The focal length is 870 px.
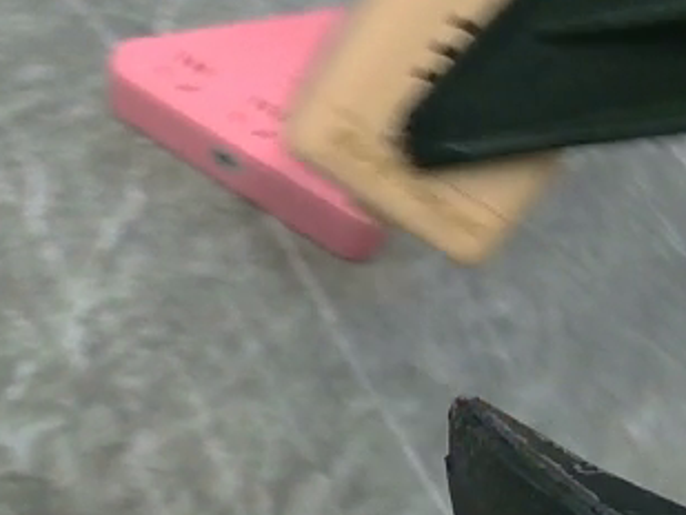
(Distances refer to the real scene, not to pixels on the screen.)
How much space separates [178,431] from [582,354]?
0.200 meters

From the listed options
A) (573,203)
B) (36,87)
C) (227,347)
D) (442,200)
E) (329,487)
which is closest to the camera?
(442,200)

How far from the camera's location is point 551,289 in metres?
0.441

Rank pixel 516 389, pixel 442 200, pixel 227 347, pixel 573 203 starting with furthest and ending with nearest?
pixel 573 203
pixel 516 389
pixel 227 347
pixel 442 200

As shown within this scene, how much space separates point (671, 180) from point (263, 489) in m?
0.351

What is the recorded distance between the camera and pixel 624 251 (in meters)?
0.483

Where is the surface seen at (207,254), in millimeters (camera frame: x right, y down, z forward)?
(-60, -1, 378)

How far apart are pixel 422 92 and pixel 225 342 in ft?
0.613

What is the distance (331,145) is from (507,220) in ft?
0.140

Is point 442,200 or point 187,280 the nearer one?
point 442,200

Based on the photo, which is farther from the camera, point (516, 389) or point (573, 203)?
point (573, 203)

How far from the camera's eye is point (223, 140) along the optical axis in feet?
1.277

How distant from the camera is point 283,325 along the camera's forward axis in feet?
1.200

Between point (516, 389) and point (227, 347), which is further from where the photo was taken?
point (516, 389)

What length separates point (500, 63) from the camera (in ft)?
0.607

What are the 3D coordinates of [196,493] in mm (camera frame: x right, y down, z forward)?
(-52, 83, 299)

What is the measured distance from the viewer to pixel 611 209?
0.505m

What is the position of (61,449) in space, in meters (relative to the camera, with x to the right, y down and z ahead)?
(-0.098, 0.067, 0.291)

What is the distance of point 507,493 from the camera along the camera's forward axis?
12.1 centimetres

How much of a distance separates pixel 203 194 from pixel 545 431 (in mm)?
183

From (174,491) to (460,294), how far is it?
6.98 inches

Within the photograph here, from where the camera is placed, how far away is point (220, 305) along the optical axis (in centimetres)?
36.1

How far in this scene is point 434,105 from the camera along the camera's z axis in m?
0.187
